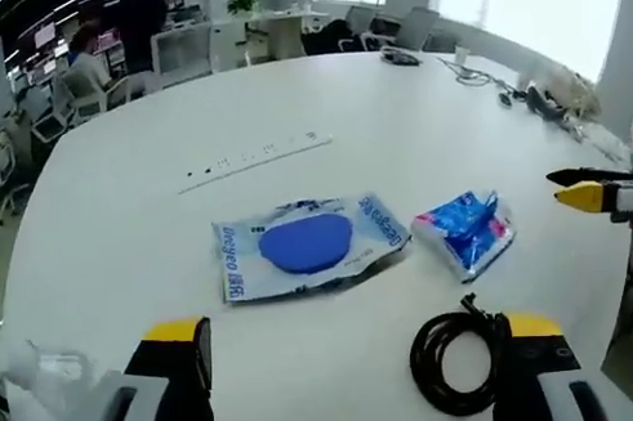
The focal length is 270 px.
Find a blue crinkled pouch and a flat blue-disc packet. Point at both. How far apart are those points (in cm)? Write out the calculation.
Blue crinkled pouch: at (466, 231), depth ≈ 31.0 cm
Flat blue-disc packet: at (308, 246), depth ≈ 30.3 cm
Gap across the image ≈ 18.9 cm
Depth gap = 31.0 - 30.3 = 0.7 cm
Distance = √(gap across the image² + depth gap²) = √(18.9² + 0.7²) = 18.9 cm
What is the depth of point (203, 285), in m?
0.265
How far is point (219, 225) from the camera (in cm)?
29.6
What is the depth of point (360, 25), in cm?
228.4
